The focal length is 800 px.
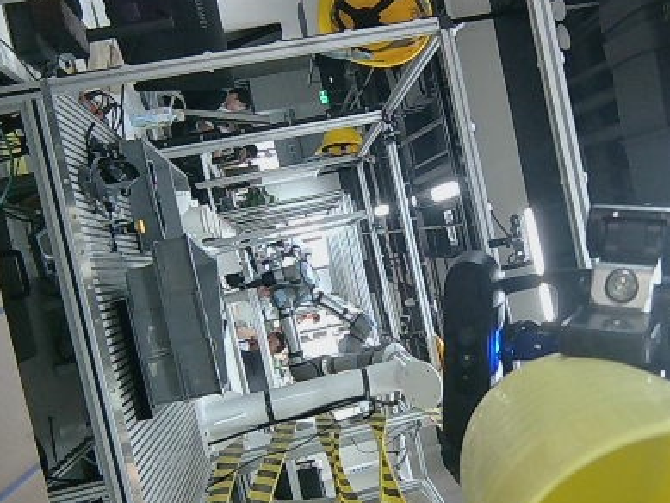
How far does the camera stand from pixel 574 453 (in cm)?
12.7

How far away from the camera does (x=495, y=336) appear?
1.098ft

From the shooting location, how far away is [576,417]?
142 mm

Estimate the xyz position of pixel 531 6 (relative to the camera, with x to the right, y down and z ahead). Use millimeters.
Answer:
(313, -392, 1267)

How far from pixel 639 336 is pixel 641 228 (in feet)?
0.15

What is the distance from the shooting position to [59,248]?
1.80 meters

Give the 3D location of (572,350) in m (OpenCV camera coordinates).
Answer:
(0.061, 0.025, 0.199)

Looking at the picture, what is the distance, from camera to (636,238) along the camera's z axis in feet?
0.73

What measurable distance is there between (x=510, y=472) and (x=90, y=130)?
2132mm

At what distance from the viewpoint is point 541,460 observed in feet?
0.44

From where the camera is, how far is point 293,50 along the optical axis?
1.81 meters

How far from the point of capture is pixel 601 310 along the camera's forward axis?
0.674 feet

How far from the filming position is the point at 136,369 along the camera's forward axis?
204.0 centimetres

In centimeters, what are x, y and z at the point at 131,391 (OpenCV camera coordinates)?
(-49.2, 34.3, 198.9)

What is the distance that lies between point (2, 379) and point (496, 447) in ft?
3.77

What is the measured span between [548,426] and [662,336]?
0.09 meters
